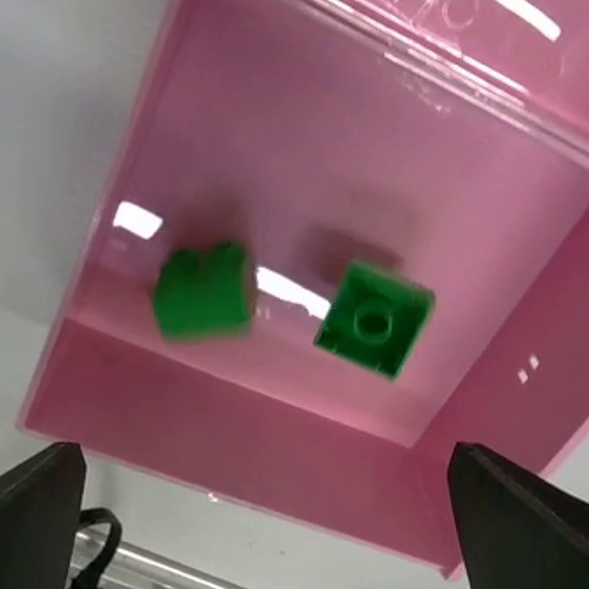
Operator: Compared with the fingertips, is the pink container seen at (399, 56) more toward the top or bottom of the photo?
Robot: top
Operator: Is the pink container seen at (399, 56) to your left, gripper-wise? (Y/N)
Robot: N
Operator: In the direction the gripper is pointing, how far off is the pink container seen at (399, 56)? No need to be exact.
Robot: 8 centimeters
